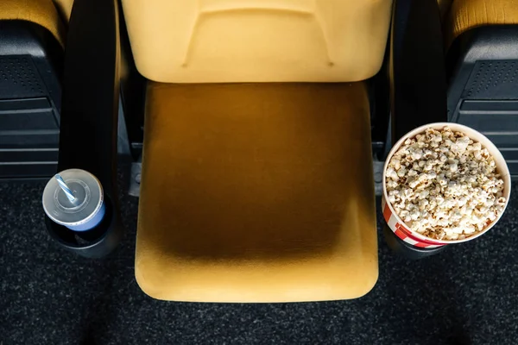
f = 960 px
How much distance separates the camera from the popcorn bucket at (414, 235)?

Roughly 150 cm.

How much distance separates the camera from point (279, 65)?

Roughly 173 cm.

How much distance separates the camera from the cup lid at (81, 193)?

Roughly 150 cm.

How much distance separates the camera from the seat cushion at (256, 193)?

Roughly 169 cm.

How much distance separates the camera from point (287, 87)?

Roughly 178 cm.

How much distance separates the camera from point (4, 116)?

Roughly 186 cm.

